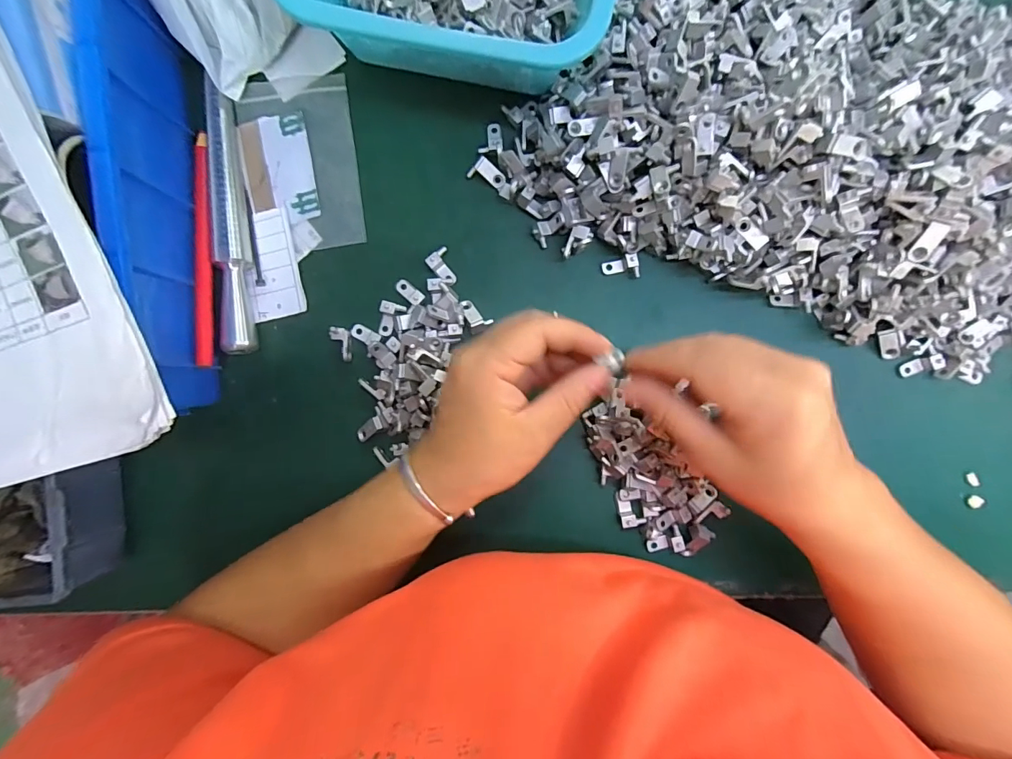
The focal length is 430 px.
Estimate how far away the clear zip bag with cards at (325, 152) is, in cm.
30.5
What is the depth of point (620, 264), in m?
0.295
